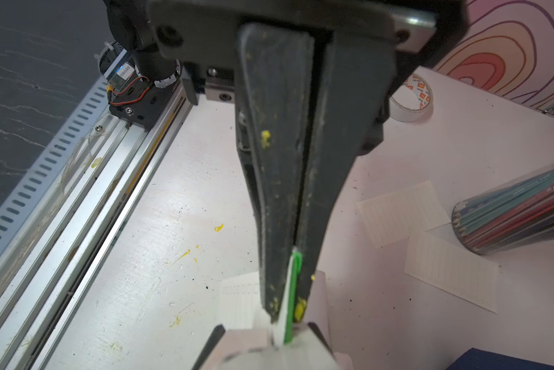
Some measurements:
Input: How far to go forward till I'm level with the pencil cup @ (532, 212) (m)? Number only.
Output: 0.187
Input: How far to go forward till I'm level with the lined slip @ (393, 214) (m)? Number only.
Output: 0.270
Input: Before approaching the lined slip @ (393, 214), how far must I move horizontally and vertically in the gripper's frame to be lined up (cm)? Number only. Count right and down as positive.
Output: (19.5, 10.1)
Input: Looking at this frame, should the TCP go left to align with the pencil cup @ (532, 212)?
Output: Nope
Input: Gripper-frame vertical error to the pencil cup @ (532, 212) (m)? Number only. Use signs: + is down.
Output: 0.052
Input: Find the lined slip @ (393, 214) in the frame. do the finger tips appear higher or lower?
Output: Lower
